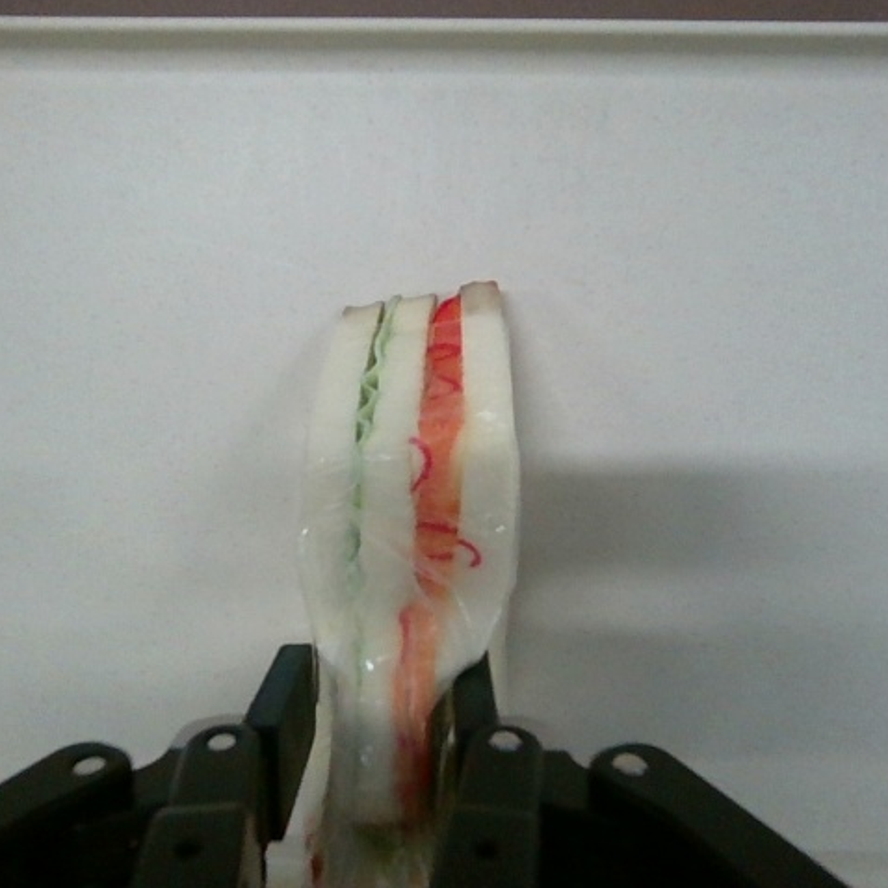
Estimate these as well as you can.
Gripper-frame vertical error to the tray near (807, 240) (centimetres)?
10.5 cm up
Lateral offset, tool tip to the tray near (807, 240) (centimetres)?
11.8 cm right
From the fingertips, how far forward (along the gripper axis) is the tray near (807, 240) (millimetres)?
approx. 60 mm
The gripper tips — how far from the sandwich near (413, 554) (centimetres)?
approx. 3.5 cm
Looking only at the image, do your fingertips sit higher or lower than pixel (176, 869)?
higher
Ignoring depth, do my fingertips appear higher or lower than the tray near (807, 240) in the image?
lower
